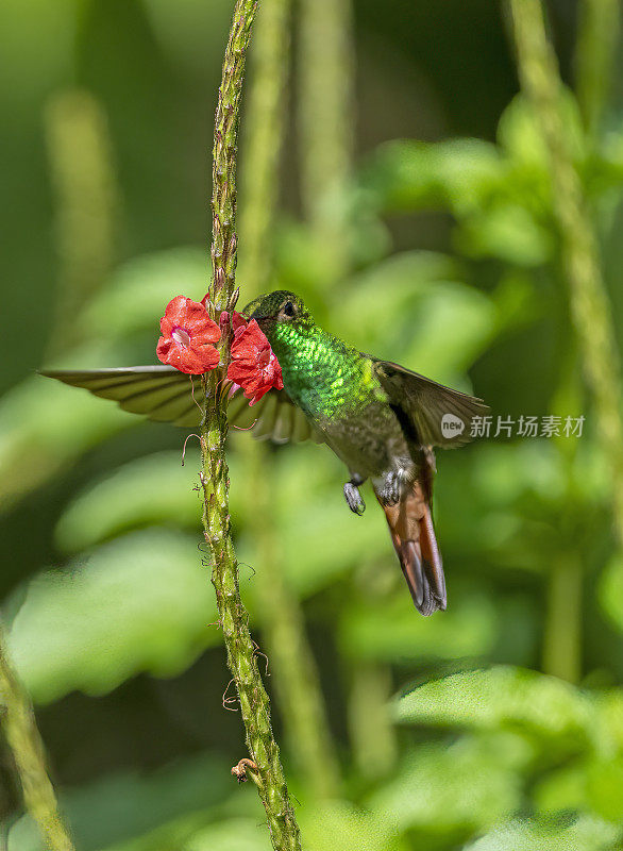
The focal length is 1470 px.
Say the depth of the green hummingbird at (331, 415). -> 0.373 m
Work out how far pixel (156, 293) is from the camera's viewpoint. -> 0.541 m
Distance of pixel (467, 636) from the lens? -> 0.559 m
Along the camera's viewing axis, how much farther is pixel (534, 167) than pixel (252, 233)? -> 0.106 m
